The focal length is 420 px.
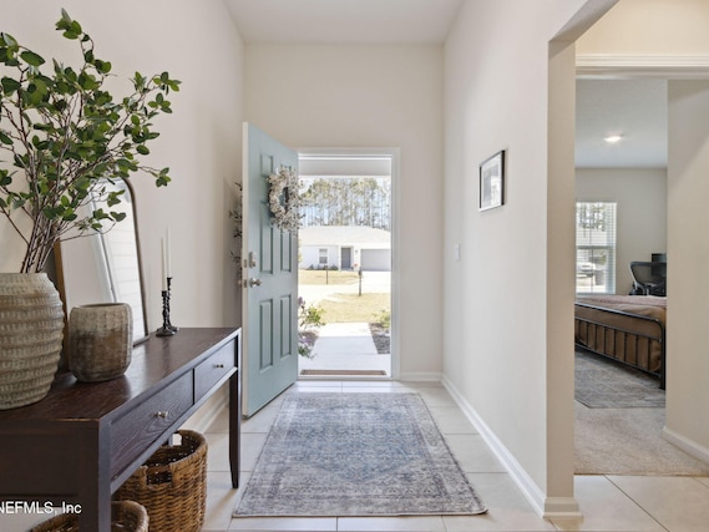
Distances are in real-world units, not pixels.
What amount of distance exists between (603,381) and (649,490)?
1910mm

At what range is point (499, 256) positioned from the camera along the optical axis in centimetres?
239

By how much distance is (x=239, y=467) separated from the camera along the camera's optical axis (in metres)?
2.01

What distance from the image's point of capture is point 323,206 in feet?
21.4

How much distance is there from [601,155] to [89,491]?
8133 mm

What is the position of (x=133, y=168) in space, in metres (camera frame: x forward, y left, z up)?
(1.04, 0.56, 0.25)

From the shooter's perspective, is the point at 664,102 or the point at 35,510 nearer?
the point at 35,510

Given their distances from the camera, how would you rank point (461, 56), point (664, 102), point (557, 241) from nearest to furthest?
1. point (557, 241)
2. point (461, 56)
3. point (664, 102)

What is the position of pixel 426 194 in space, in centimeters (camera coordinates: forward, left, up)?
(365, -63, 62)

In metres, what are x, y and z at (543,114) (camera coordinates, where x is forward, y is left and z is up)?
(1.81, -0.81, 0.65)

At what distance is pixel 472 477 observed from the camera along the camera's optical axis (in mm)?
2091

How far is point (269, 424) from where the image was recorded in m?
2.69

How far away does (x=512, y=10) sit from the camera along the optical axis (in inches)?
85.5

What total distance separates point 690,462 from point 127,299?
2952mm

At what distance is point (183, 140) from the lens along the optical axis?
2.30 meters

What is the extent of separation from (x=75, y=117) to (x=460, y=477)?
224 centimetres

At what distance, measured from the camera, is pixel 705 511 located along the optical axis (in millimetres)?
1888

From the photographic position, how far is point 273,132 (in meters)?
3.59

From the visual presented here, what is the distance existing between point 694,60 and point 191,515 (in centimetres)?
312

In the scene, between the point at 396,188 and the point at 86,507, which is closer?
the point at 86,507

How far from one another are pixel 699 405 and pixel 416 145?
2.62 metres

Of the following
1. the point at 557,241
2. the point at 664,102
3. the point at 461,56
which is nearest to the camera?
the point at 557,241

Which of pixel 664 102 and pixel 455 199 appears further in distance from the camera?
pixel 664 102
